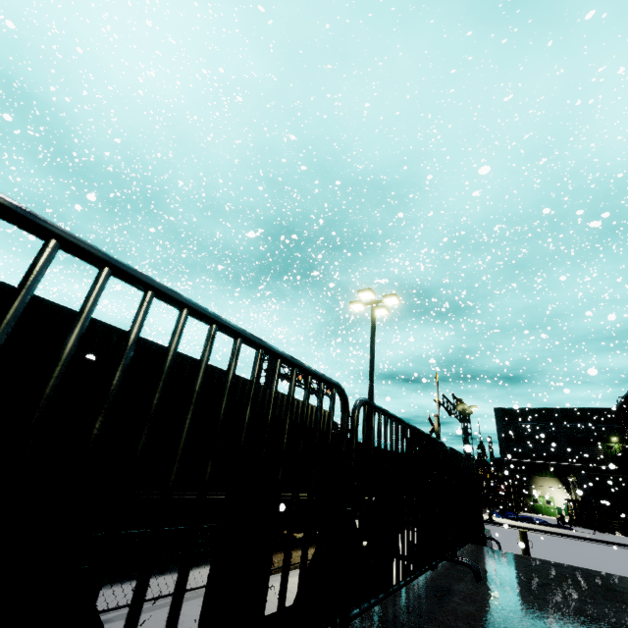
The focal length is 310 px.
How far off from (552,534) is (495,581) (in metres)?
29.2

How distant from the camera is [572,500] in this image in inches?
1335

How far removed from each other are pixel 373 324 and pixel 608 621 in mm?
13104

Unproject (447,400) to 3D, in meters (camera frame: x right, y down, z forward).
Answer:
(11.53, 7.48, 27.03)

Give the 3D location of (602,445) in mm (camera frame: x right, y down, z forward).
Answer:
(40896, 18678, 44438)

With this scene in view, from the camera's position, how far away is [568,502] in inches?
1404

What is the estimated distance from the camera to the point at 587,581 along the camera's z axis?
9.48 ft

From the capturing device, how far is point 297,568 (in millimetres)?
7672

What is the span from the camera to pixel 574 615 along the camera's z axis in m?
1.98

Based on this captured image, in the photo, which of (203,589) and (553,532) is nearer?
(203,589)

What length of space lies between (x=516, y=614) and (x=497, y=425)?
6039 cm

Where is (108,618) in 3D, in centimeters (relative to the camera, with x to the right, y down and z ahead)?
(-293, 434, 448)

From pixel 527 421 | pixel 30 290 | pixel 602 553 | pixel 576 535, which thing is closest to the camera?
pixel 30 290

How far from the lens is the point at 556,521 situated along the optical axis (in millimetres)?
35750

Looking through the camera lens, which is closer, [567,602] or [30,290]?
[30,290]

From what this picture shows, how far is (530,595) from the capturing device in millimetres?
2275

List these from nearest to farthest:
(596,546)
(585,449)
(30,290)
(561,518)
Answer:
(30,290)
(596,546)
(561,518)
(585,449)

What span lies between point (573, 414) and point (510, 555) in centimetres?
5892

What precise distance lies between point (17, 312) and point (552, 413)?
63.2 meters

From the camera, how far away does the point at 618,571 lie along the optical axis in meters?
13.0

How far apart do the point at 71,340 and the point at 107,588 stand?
6887 mm

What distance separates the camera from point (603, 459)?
43.8 m

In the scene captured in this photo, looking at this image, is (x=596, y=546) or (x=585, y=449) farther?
(x=585, y=449)
